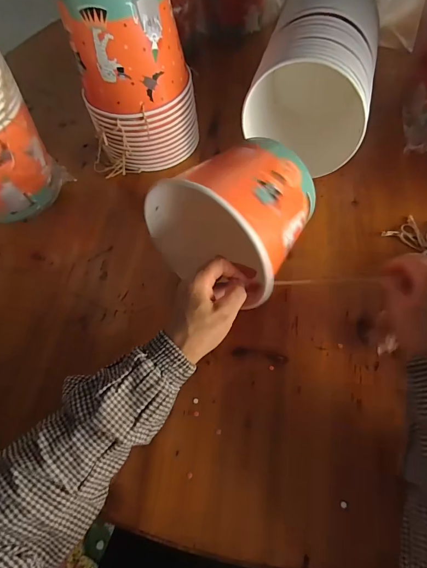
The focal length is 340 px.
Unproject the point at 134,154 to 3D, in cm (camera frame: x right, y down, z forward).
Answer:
(-11.9, -19.5, 52.7)

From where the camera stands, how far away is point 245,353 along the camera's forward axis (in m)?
0.386

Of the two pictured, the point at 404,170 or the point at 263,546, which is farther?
the point at 404,170

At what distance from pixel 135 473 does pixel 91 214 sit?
36.9 cm

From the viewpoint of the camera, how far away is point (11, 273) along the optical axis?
1.577 ft

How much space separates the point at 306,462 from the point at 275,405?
2.35 inches

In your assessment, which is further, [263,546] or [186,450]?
[186,450]

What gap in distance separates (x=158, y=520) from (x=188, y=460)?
0.182 feet

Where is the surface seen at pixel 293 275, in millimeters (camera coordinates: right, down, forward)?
(103, -9, 435)

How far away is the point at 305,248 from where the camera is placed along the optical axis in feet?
1.497

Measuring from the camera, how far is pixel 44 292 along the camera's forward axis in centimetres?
46.6

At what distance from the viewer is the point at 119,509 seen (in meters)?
0.316

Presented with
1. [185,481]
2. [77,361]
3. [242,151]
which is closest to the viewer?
[185,481]

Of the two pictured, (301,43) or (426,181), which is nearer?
(301,43)

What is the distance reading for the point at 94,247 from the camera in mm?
494

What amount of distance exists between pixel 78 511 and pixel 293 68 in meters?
0.638

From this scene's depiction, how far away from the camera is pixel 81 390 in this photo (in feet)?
1.012

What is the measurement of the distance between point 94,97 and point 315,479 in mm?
550

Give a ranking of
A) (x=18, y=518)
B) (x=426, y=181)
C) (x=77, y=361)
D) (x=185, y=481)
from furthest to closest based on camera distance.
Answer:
(x=426, y=181) > (x=77, y=361) > (x=185, y=481) > (x=18, y=518)

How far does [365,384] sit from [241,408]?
0.451 feet

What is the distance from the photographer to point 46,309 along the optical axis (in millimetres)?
449

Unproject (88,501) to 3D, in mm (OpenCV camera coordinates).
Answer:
(-110, 194, 298)

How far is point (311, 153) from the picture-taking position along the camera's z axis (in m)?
0.586
